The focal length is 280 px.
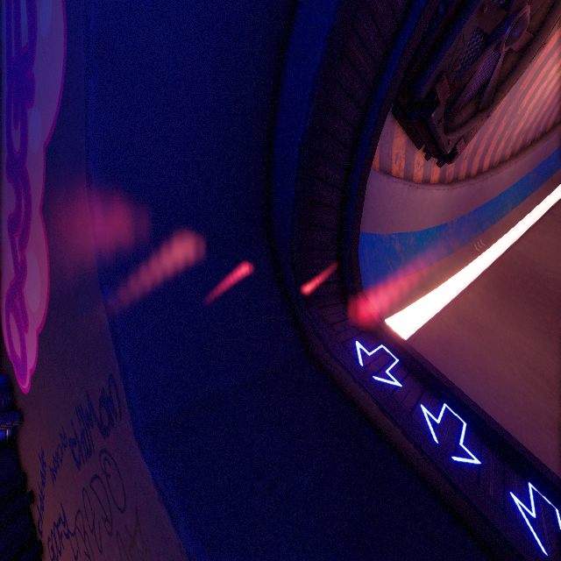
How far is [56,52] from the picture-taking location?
9.55ft

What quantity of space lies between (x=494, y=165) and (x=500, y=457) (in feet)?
61.9

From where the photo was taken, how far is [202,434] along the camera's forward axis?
2.46 meters

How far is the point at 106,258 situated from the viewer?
2570 mm

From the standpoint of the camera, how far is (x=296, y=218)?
428 centimetres

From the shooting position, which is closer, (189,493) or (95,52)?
(189,493)

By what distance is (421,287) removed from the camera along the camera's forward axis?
10.1m

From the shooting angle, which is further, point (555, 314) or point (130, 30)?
point (555, 314)

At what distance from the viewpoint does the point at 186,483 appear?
6.89 ft

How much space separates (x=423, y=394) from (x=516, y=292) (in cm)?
1311

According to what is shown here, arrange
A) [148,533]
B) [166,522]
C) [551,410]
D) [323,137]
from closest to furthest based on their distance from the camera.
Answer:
1. [166,522]
2. [148,533]
3. [323,137]
4. [551,410]

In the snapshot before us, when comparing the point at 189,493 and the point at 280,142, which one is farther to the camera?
the point at 280,142

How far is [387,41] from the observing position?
5.14 m

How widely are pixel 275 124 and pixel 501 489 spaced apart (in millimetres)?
6176

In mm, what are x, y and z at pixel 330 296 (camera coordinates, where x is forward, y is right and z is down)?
(5625, 1011, 325)

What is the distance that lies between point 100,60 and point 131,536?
13.6ft

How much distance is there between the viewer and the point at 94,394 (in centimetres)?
269

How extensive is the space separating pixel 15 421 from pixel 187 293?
171 inches

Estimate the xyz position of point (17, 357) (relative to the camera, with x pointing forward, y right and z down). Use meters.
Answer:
(4.79, -4.48, 1.31)

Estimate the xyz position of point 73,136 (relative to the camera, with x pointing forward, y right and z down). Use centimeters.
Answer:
(273, -202, -140)

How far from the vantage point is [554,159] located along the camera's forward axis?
2195cm

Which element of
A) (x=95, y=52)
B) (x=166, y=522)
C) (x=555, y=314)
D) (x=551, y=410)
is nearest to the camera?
(x=166, y=522)

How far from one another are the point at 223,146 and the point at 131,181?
1.38 meters
